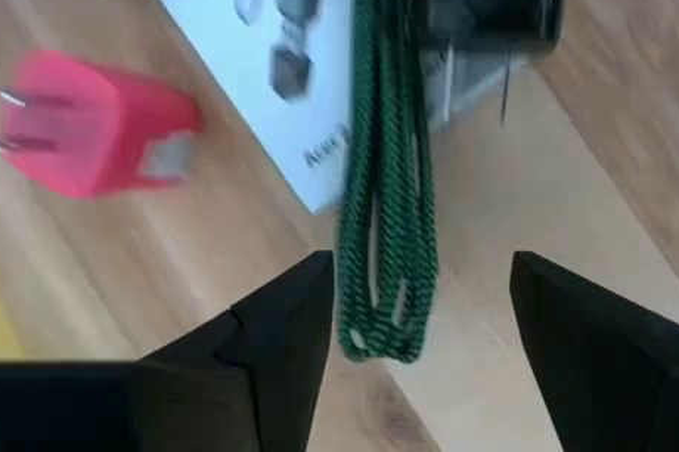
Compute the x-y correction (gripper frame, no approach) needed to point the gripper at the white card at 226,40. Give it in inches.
2.2 left, 1.9 up
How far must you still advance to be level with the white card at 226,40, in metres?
0.045
